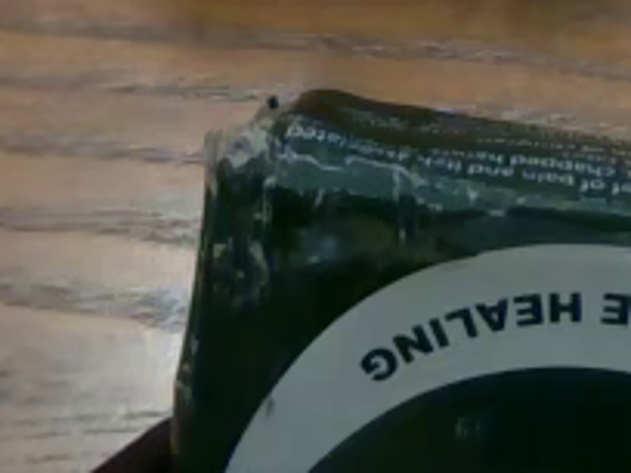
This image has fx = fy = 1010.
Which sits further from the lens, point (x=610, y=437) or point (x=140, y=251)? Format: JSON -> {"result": "point (x=140, y=251)"}
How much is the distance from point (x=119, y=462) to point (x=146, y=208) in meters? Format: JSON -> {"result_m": 0.085}
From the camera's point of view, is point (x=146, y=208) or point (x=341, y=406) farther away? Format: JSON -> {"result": "point (x=146, y=208)"}
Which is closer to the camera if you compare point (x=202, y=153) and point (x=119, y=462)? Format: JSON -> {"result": "point (x=119, y=462)"}
